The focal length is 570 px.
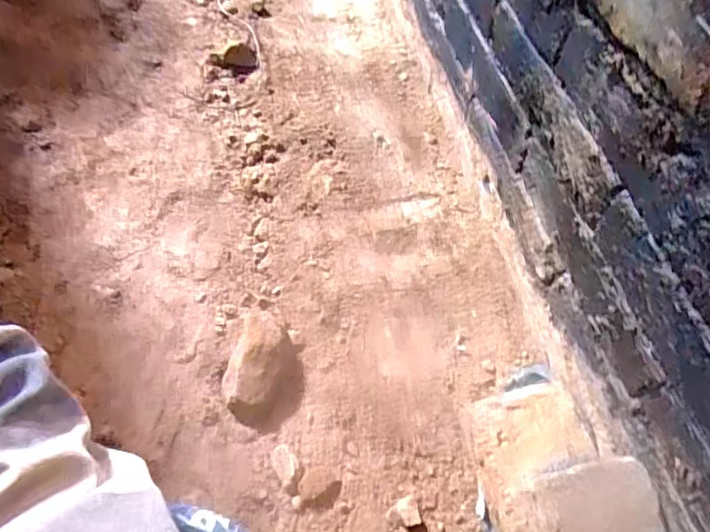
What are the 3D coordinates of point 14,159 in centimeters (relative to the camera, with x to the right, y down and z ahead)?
(-45.3, -14.2, 74.6)

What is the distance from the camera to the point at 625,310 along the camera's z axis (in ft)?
1.55

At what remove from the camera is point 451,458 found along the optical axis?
1.959 feet

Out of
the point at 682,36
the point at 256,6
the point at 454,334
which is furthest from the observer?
the point at 256,6

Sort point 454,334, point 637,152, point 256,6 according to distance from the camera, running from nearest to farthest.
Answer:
1. point 637,152
2. point 454,334
3. point 256,6

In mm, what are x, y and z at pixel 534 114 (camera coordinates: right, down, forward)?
(177, -149, 551)

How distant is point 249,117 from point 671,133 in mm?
555

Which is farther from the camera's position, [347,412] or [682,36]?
[347,412]

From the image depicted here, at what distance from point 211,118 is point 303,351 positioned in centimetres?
36.0

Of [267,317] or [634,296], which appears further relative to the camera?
[267,317]

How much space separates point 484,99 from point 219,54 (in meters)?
0.40

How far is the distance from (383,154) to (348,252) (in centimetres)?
16.6

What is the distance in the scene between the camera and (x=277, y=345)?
62.3cm

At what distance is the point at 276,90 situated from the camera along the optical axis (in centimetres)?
79.6

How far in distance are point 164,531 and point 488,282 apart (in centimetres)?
52.4

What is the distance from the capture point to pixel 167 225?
28.30 inches

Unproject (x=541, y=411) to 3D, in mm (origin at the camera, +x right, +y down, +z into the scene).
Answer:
(185, 144, 568)

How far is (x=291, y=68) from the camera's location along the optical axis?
807mm

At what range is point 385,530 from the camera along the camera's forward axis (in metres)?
0.57

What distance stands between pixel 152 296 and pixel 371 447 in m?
0.32

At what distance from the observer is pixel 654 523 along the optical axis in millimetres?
467

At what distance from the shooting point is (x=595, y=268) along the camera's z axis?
1.665 ft
